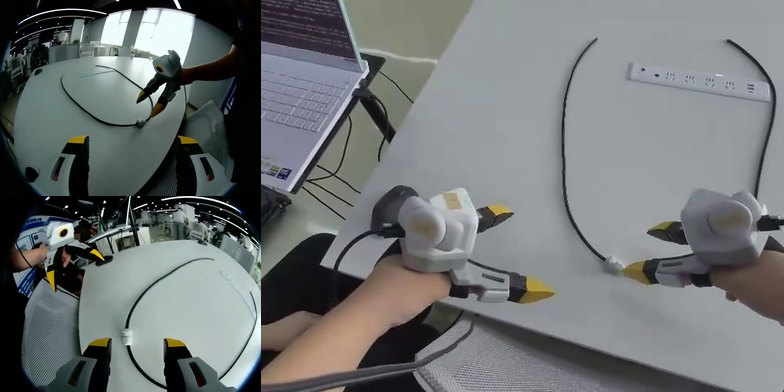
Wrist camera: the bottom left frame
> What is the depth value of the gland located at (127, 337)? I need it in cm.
14.8 centimetres
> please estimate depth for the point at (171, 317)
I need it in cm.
17.4 centimetres
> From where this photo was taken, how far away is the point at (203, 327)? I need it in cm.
13.7 centimetres
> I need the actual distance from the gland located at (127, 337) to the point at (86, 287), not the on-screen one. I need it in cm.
26.2 centimetres
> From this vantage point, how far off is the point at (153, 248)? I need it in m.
0.434 metres
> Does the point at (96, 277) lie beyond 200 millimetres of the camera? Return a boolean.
true
